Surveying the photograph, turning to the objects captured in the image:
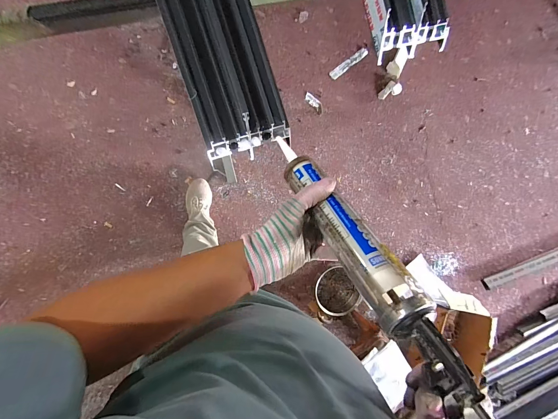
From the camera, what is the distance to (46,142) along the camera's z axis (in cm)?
122.3

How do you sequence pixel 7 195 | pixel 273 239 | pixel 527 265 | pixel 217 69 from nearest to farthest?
pixel 273 239 < pixel 217 69 < pixel 7 195 < pixel 527 265

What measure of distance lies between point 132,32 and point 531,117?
2.02m

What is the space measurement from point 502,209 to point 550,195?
13.63 inches

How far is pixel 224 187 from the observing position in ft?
4.42

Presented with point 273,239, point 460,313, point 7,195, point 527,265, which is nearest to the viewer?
point 273,239

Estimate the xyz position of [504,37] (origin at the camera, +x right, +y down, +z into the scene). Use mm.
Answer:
(1193, -904, 1577)

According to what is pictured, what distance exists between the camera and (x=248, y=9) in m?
0.46

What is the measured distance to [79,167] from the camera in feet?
4.08

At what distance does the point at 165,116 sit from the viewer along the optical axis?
4.230ft

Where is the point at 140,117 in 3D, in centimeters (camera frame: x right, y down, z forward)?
(-58.9, -39.0, 127.5)

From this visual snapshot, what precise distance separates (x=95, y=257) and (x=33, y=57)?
827mm

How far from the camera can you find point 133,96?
125.7 cm

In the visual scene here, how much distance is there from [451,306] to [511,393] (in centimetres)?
71.6

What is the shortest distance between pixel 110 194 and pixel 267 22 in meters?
1.03

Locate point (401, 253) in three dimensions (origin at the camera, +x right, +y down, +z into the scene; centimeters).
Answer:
(63.7, 23.0, 154.9)

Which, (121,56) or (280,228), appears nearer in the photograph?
(280,228)

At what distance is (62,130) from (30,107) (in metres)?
0.14

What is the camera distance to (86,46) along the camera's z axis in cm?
121.7

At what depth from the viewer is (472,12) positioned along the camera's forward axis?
156.2 centimetres

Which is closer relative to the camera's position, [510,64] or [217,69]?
[217,69]

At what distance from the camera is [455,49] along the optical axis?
1.56 m

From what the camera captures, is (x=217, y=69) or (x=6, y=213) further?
(x=6, y=213)
